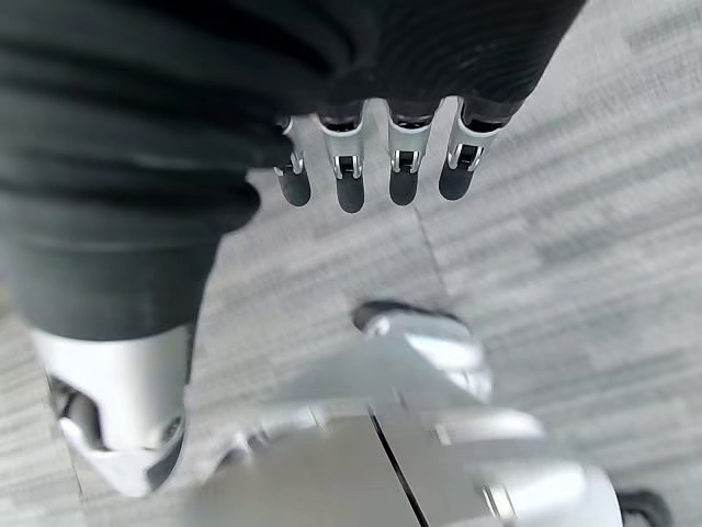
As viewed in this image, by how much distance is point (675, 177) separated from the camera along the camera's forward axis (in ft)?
1.602

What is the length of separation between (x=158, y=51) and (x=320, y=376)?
188 millimetres

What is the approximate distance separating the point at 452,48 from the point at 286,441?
0.531 feet

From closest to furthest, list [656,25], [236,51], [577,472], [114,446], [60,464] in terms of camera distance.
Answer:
[236,51] < [114,446] < [577,472] < [656,25] < [60,464]

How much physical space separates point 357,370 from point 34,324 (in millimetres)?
169

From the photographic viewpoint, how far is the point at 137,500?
0.780 m

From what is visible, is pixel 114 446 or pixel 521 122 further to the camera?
pixel 521 122

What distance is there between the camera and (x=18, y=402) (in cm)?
87.8

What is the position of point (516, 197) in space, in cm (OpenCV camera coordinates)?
(28.5, -12.7, 54.2)

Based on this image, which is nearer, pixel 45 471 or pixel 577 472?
pixel 577 472

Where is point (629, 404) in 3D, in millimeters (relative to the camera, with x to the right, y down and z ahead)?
(441, 187, 515)

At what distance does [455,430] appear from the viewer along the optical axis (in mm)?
159

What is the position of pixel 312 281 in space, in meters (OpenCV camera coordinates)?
(-0.038, 0.005, 0.643)

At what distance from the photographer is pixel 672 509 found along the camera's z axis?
503 millimetres

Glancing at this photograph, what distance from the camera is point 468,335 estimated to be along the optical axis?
1.855 feet

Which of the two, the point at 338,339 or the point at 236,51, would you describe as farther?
the point at 338,339

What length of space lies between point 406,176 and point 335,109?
0.075m

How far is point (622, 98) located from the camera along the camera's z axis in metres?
0.498

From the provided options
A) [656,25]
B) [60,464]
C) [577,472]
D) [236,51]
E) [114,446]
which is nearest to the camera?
[236,51]

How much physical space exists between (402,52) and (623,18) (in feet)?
2.221

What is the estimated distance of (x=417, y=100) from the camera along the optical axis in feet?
0.270

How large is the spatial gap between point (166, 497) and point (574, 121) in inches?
40.71

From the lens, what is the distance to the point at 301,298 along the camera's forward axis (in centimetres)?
65.0
